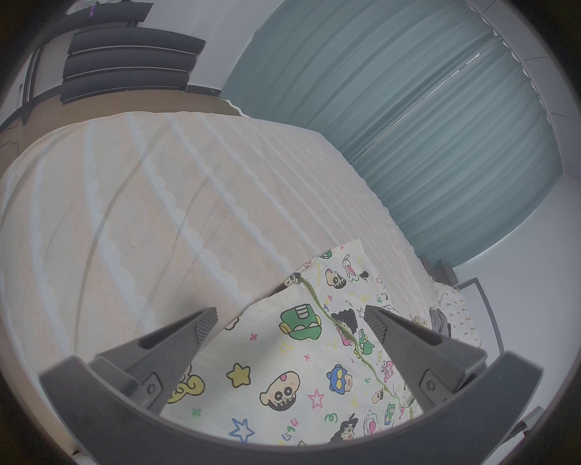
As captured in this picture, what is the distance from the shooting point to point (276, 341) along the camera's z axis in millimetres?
137

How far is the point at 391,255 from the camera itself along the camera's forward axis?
21.75 inches

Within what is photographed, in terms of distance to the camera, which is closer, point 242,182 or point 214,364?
point 214,364

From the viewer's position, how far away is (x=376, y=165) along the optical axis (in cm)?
118.6

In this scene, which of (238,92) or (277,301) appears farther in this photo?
(238,92)

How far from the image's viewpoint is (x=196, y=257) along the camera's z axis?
13.9 cm

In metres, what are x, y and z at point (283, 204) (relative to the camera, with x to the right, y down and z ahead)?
(-0.011, -0.050, 0.277)

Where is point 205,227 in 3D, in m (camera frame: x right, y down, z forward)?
(-0.093, -0.005, 0.162)

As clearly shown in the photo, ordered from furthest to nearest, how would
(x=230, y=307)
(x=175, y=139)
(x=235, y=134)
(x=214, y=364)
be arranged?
(x=235, y=134)
(x=175, y=139)
(x=230, y=307)
(x=214, y=364)

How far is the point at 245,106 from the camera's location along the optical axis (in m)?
1.377

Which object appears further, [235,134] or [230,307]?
[235,134]

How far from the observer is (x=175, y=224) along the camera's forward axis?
0.140 meters

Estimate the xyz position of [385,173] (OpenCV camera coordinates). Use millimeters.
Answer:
(838, -512, 1184)

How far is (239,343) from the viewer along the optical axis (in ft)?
0.387

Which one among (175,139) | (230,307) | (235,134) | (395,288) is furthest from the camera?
(395,288)

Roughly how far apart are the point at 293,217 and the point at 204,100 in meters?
1.895

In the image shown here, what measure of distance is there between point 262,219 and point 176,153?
163 mm

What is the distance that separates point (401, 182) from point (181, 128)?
5.012 feet

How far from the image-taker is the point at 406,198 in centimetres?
120.0

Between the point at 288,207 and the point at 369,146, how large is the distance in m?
1.284

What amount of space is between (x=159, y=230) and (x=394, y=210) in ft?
5.336

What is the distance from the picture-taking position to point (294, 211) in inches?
11.29

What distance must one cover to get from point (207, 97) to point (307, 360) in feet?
7.353
